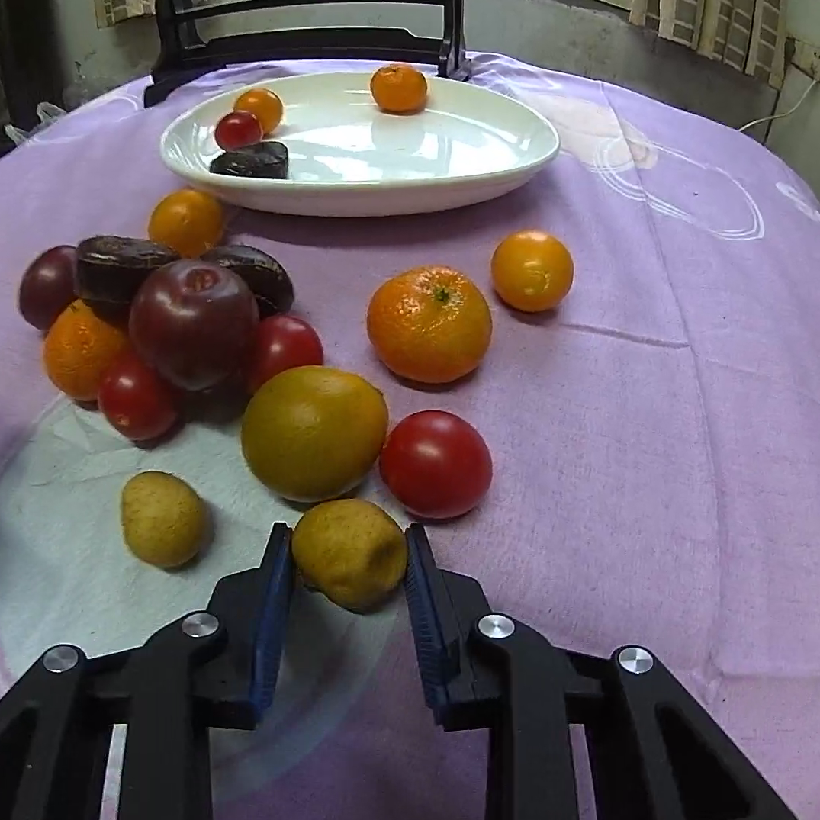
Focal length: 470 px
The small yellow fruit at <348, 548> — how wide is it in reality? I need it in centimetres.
approximately 2.9 centimetres
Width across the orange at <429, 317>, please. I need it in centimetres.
approximately 4.1 centimetres
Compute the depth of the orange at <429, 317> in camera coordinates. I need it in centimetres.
approximately 14.5 centimetres
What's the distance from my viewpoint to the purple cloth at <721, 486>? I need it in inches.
approximately 5.1 inches
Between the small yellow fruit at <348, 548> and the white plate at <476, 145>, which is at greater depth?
the white plate
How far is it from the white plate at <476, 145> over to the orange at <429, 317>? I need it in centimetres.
approximately 20.9 centimetres
